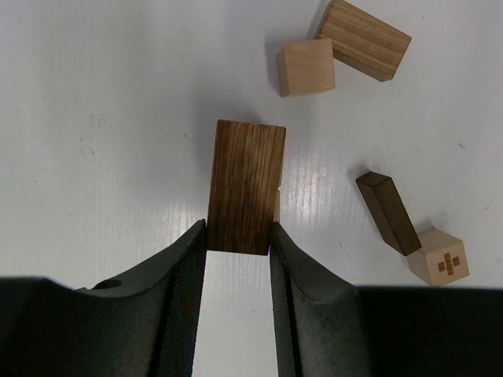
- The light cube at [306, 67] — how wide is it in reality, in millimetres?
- 35 millimetres
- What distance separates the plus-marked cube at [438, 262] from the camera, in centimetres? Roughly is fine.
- 22 centimetres
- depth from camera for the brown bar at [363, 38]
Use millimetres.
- 200 millimetres
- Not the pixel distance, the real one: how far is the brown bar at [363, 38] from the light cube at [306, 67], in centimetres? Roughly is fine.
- 5 centimetres
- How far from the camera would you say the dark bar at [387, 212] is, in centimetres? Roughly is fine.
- 21 centimetres
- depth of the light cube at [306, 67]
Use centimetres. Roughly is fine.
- 19 centimetres
